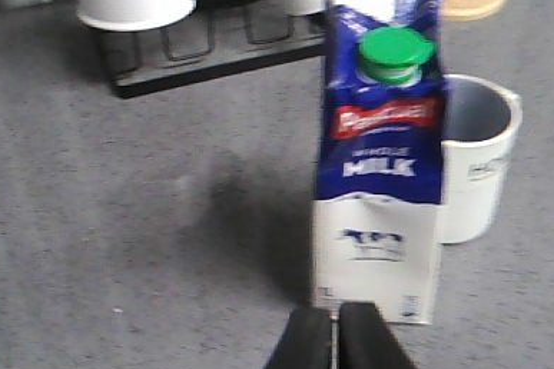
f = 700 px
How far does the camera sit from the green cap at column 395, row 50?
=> 34.2 centimeters
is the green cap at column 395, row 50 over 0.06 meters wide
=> nope
